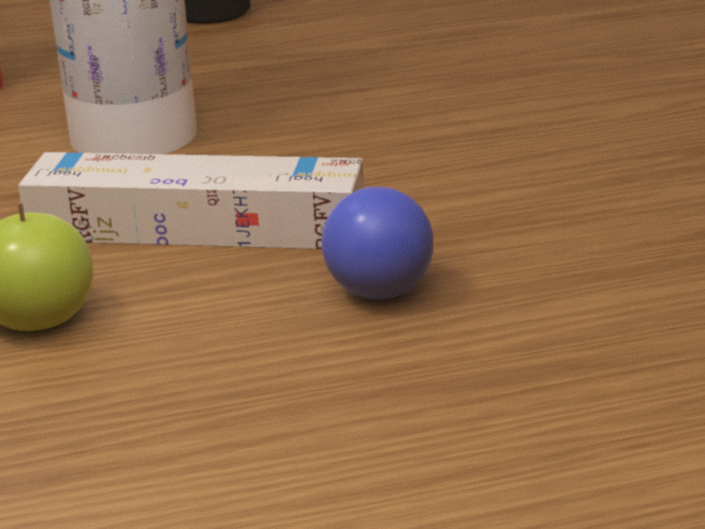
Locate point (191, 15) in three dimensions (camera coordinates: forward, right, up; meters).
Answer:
(1.194, -0.135, 0.209)

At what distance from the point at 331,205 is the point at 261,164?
0.06 m

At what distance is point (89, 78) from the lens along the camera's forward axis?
0.93m

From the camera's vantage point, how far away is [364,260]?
29.00 inches

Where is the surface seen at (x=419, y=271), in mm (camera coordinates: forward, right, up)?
(750, 35, -3)

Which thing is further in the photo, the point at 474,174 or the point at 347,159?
the point at 474,174

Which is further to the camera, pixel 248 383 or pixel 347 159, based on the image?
pixel 347 159

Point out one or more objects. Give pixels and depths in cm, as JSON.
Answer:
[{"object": "ball", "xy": [377, 242], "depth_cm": 73.4}]

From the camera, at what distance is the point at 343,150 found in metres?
0.95

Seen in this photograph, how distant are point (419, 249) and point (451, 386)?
0.09m

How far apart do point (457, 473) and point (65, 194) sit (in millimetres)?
323

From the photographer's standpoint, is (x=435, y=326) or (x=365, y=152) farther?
(x=365, y=152)

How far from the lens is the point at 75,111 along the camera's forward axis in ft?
3.12

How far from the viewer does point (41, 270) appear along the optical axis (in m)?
0.72

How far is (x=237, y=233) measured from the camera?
828 millimetres

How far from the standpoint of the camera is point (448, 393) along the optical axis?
2.256 feet

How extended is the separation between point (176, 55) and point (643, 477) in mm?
464

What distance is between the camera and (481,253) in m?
0.81
